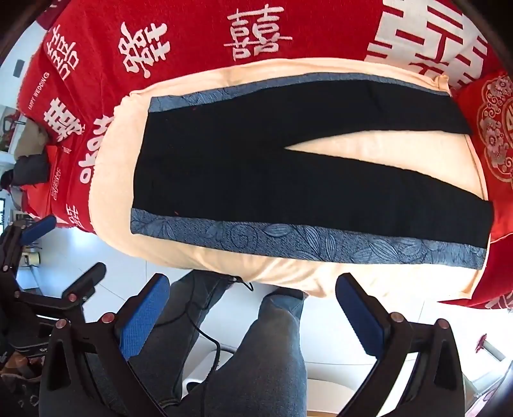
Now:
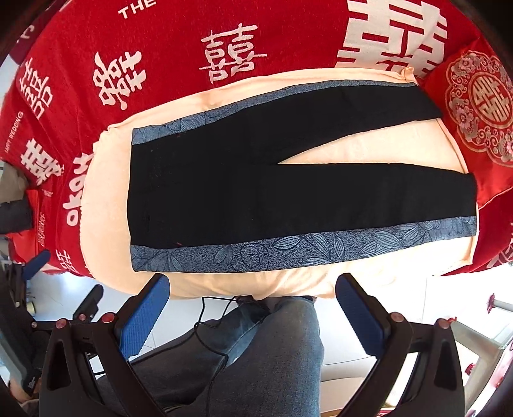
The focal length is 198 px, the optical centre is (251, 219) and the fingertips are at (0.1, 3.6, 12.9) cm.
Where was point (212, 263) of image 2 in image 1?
[203, 236]
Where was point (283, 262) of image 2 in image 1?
[271, 249]
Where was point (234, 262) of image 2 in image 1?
[223, 240]
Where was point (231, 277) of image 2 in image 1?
[220, 254]
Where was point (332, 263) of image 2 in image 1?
[321, 261]
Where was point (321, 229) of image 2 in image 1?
[316, 224]
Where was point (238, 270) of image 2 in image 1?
[226, 248]
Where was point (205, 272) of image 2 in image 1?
[195, 244]
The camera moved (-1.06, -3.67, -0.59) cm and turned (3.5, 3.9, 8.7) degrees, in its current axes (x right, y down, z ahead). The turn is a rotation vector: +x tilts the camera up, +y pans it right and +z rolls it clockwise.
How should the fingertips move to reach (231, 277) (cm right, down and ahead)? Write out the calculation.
Same point in image 1: (220, 254)
Lens distortion: too large to triangulate
Depth by eye: about 37.6 cm
Right of the camera: about -4.0 cm
Down from the camera: about 11.3 cm
Offset = (right, down, depth) - fingertips = (-4.0, 11.3, 37.6) - (0.1, 3.6, 12.9) = (-4.1, 7.7, 24.7) cm
Would closing now pinch that exact spot? no
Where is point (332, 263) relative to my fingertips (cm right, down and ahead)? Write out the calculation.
Same point in image 1: (321, 261)
Lens distortion: too large to triangulate
Depth by eye: about 30.6 cm
Right of the camera: about 13.4 cm
Down from the camera: about 7.2 cm
Offset = (right, down, depth) - fingertips = (13.4, 7.2, 30.6) - (0.1, 3.6, 12.9) = (13.3, 3.6, 17.7) cm
Would closing now pinch that exact spot? no
